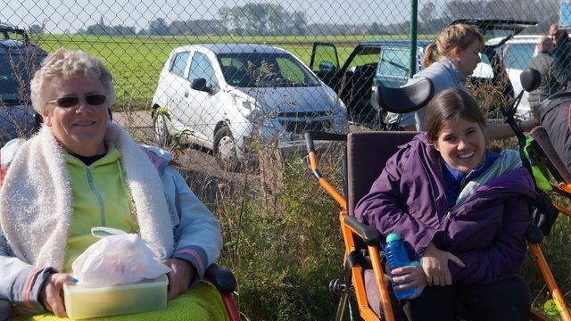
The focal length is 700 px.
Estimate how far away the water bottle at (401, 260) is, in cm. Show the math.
Endpoints: (393, 233), (408, 298)
Actual span ≈ 28.3 cm
Apparent span = √((408 − 393)² + (298 − 233)²) = 67 px
Depth = focal length × actual span ÷ apparent span = 700 × 28.3 ÷ 67 = 295.7 cm
